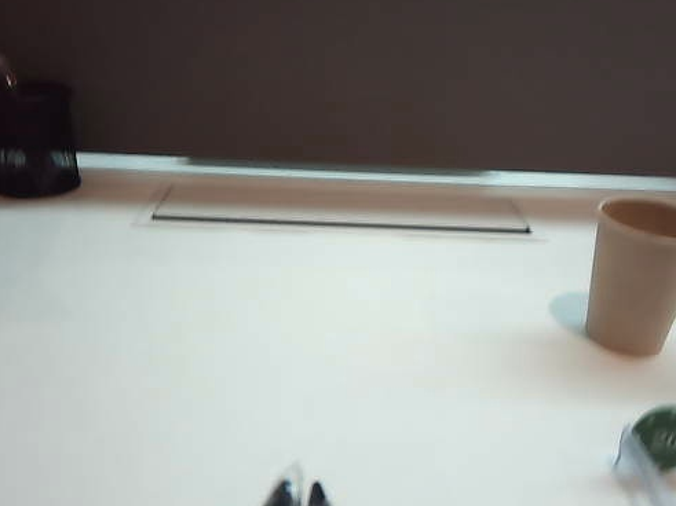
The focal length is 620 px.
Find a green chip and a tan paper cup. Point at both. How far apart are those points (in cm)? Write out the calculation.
Green chip: at (669, 431), depth ≈ 32.7 cm
Tan paper cup: at (654, 245), depth ≈ 38.8 cm
Difference in the image plane ≈ 10.0 cm
Depth difference = 38.8 - 32.7 = 6.1 cm
Straight-line distance = √(difference in the image plane² + depth difference²) = √(10.0² + 6.1²) = 11.7 cm
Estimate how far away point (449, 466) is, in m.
0.333
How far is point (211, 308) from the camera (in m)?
0.462
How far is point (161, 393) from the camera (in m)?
0.374
